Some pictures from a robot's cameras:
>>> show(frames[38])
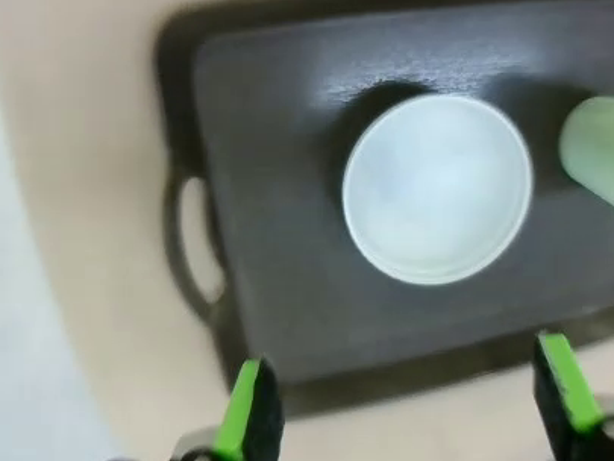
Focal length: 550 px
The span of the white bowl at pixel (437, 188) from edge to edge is 12.8 centimeters.
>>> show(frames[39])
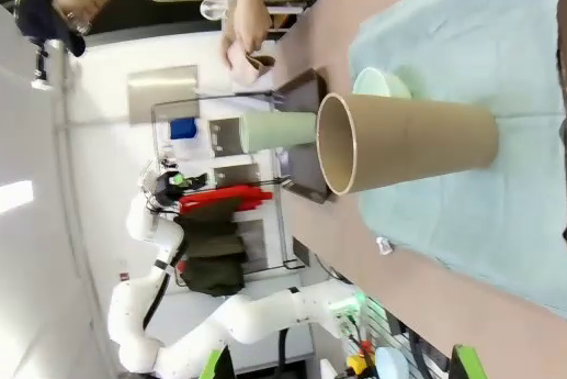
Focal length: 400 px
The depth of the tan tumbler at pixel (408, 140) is 30.9 centimeters.
